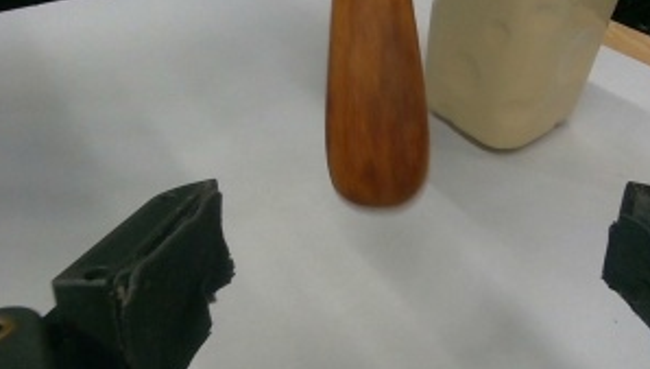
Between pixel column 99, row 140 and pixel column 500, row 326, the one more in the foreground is pixel column 500, row 326.
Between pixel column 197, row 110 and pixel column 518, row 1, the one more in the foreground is pixel column 518, row 1.
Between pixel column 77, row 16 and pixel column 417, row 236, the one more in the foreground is pixel column 417, row 236.
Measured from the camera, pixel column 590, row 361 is 0.193 metres away.
